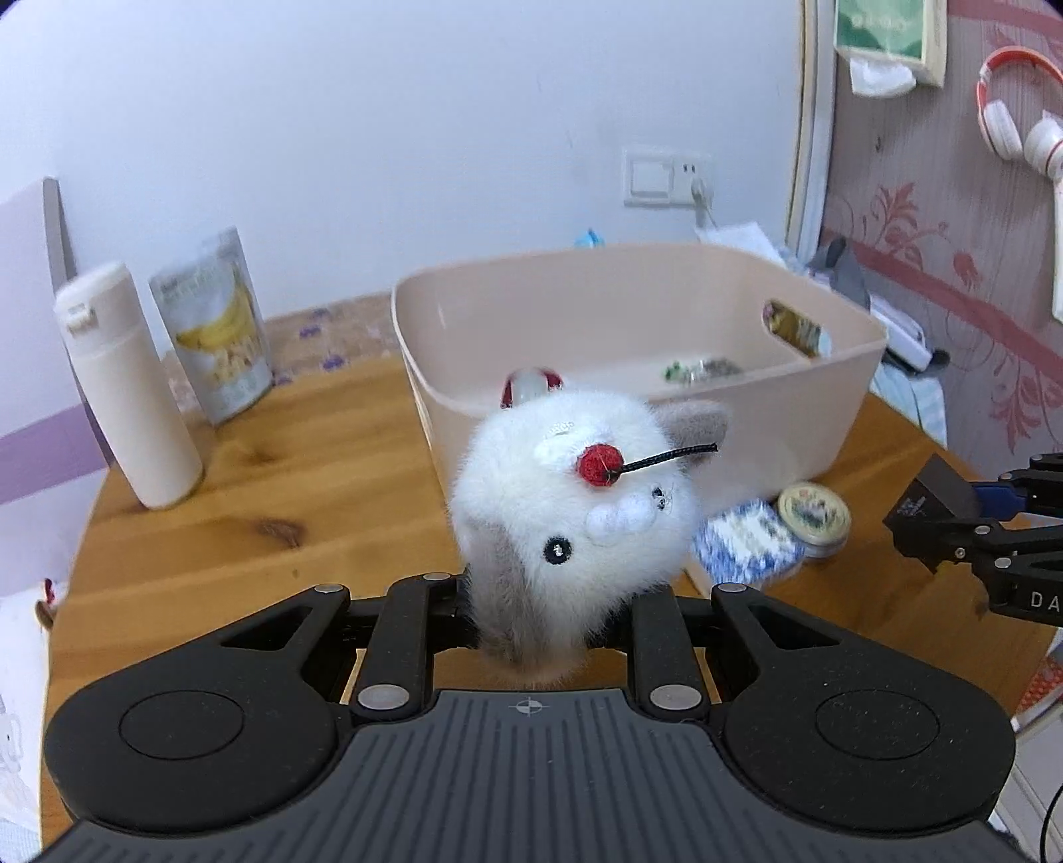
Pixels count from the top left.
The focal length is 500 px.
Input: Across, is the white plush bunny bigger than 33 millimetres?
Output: Yes
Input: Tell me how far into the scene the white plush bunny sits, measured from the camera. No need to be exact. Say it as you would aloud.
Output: One hundred one millimetres
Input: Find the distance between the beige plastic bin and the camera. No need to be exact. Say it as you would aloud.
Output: Three hundred ninety-seven millimetres
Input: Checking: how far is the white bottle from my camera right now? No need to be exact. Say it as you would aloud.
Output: Two hundred thirty-four millimetres
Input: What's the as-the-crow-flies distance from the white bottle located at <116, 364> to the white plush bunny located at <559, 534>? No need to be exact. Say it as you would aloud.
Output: Three hundred eight millimetres
